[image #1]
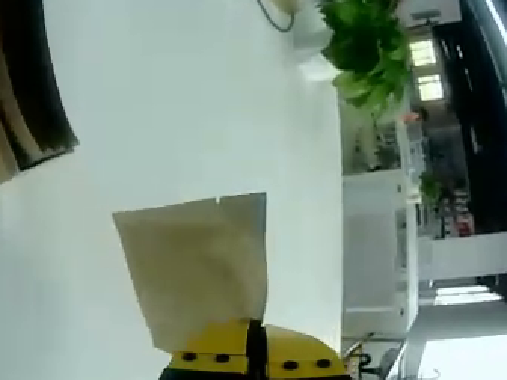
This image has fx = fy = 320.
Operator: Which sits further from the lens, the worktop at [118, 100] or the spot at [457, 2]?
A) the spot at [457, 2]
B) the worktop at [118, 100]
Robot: A
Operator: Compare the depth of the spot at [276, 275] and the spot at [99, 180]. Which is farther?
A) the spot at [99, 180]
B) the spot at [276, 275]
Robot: B
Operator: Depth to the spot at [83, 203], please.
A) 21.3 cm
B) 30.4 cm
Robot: B
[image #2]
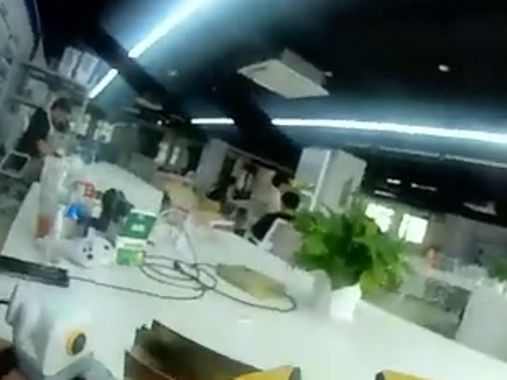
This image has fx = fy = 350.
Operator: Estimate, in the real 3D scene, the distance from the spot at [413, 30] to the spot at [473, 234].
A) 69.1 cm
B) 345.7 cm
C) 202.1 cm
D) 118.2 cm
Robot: B
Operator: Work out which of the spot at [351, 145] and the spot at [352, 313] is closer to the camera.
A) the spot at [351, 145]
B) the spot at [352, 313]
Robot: B
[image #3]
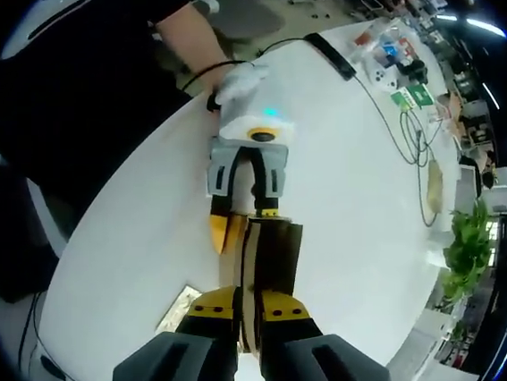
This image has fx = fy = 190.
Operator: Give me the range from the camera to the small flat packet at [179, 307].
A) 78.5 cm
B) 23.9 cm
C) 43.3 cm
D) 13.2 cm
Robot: B
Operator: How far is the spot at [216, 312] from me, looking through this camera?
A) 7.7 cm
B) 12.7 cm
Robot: A
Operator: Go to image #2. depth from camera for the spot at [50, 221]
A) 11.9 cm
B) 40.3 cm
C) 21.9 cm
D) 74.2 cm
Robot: D
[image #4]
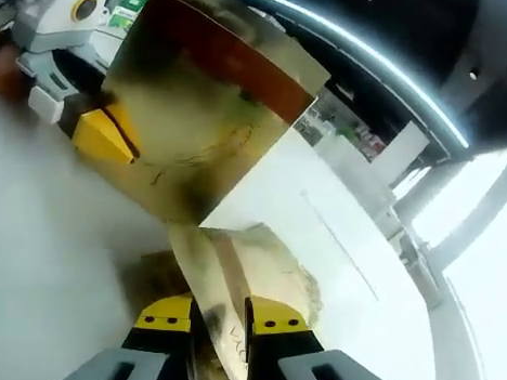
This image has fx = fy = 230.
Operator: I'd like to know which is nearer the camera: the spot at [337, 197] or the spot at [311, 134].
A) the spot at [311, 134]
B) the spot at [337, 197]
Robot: B
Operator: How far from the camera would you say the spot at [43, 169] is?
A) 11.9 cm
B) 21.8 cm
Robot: A
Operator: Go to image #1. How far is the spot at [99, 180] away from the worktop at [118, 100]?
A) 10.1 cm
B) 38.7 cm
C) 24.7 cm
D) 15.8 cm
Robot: A
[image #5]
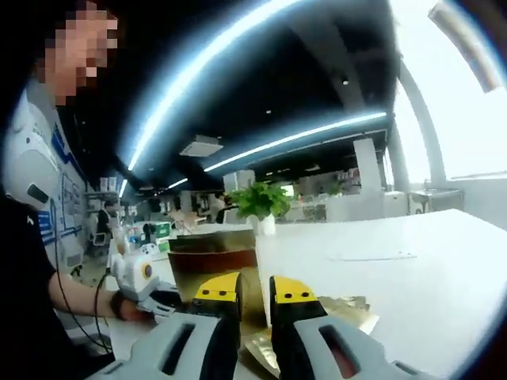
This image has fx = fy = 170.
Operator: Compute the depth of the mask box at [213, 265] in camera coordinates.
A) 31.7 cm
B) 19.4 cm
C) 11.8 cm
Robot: B
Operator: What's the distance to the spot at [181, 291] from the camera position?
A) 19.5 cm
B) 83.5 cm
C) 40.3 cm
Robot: A
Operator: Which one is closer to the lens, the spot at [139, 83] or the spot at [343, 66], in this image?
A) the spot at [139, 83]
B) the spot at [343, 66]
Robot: A
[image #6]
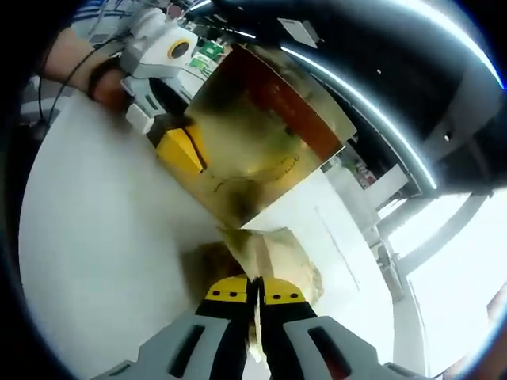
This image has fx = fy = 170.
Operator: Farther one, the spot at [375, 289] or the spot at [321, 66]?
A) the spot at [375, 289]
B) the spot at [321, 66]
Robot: B
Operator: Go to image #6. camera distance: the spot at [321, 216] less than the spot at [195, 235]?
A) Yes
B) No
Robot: B
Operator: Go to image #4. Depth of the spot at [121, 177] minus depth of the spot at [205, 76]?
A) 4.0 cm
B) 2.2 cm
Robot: A
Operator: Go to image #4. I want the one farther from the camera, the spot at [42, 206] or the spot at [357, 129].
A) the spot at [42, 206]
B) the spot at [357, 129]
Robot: B
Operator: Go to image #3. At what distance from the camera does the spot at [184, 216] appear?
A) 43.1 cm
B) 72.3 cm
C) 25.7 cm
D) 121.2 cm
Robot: C
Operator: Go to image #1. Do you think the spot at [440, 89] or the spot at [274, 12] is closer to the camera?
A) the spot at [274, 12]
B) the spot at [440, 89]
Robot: A
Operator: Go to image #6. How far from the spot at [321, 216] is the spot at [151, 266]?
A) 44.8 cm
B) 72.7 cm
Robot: A
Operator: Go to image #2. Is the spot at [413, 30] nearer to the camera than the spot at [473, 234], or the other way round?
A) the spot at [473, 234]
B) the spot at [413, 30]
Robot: B
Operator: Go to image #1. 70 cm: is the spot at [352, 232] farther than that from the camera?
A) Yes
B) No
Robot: A
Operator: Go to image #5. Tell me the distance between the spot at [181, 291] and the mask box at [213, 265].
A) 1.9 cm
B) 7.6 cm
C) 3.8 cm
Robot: B
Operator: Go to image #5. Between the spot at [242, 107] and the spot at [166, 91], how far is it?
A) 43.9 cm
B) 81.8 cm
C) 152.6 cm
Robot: C
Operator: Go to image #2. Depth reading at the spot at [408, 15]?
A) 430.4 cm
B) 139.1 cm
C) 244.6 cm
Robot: C
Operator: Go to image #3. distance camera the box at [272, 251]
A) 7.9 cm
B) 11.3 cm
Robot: B
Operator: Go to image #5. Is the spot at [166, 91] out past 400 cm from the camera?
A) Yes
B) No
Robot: B
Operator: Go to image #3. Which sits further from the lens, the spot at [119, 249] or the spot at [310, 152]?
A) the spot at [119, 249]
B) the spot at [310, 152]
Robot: B
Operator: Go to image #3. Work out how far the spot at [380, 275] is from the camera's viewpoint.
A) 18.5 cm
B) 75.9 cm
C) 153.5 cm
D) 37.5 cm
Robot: D
